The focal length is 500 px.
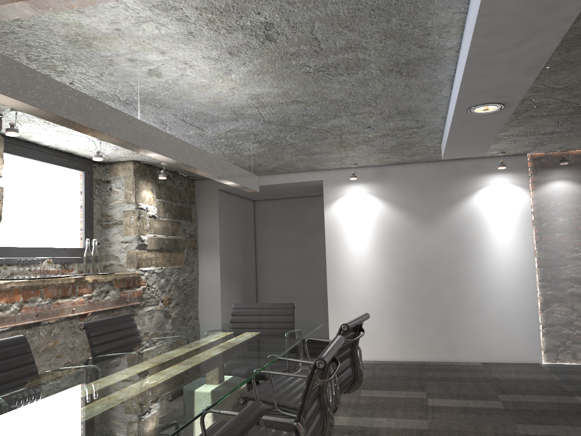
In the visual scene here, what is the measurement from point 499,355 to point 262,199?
374 centimetres

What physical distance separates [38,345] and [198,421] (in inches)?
62.6

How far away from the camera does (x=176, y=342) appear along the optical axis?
9.26 feet

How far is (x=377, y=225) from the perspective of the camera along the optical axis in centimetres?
560

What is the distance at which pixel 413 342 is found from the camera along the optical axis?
213 inches

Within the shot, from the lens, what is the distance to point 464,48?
2273 mm

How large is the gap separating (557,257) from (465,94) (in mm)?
2299

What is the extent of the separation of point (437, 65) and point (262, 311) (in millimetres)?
1998

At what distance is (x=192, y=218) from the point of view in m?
6.00

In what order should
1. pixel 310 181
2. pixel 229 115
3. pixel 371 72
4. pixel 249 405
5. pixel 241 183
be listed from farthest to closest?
pixel 310 181, pixel 229 115, pixel 241 183, pixel 371 72, pixel 249 405

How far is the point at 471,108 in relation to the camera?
300 centimetres

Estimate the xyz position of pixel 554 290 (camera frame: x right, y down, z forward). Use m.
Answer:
(2.35, 0.65, 4.50)

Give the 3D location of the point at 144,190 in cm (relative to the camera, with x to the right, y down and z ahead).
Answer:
(-144, -27, 499)

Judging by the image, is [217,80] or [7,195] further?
[7,195]

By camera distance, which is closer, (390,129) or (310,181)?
(390,129)

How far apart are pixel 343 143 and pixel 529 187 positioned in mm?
2188

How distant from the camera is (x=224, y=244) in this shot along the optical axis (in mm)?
6220

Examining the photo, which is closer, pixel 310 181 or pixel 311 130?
pixel 311 130

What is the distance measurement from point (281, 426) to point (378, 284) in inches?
95.4

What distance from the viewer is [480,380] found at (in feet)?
14.9

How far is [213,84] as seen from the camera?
285cm

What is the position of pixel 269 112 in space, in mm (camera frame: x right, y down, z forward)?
(-142, -720, 3443)

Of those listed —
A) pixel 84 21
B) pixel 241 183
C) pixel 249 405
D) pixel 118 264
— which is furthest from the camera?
pixel 118 264
